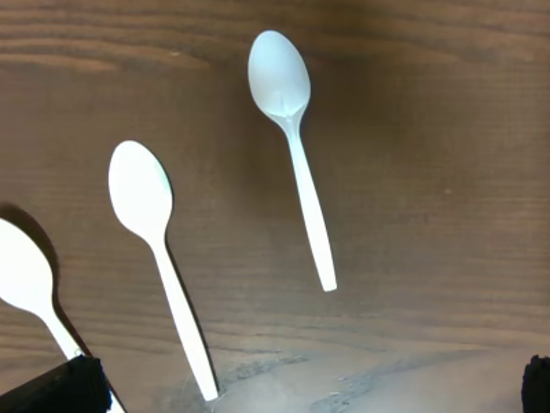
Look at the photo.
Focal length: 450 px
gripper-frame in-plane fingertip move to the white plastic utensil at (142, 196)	4.1 in to the left and 1.4 in down
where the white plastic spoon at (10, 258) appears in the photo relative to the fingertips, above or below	above
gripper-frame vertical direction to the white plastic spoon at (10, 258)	down
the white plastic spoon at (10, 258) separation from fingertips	9.9 in
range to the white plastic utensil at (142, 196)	11.0 in
